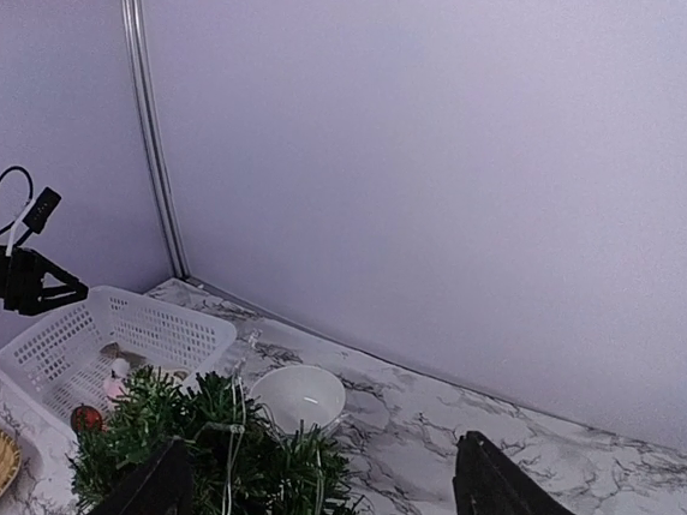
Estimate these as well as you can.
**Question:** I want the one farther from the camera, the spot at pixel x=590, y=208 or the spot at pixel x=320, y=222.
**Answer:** My answer is the spot at pixel x=320, y=222.

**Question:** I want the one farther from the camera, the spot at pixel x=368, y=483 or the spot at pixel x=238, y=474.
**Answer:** My answer is the spot at pixel x=368, y=483.

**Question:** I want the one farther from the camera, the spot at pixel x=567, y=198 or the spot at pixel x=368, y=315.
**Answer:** My answer is the spot at pixel x=368, y=315.

